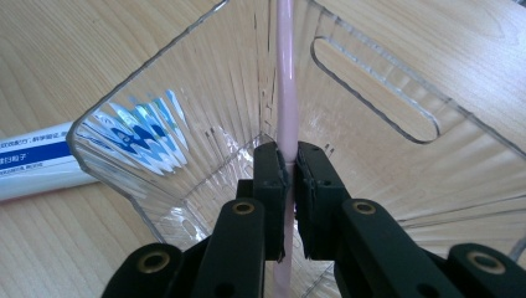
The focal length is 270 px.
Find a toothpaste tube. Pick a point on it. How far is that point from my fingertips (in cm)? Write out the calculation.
Where the fingertips would meet: at (283, 164), depth ~ 11.2 cm
Toothpaste tube: at (39, 165), depth ~ 16.3 cm
Forward = object depth - fingertip depth = 16.3 - 11.2 = 5.1 cm
Right of the fingertips ~ -14.5 cm
Down from the fingertips ~ 0.4 cm
Distance = sqrt(forward**2 + right**2 + down**2) = sqrt(5.1**2 + (-14.5)**2 + 0.4**2) = 15.4 cm
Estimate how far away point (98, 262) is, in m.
0.168
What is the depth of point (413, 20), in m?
0.241
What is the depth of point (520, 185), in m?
0.074
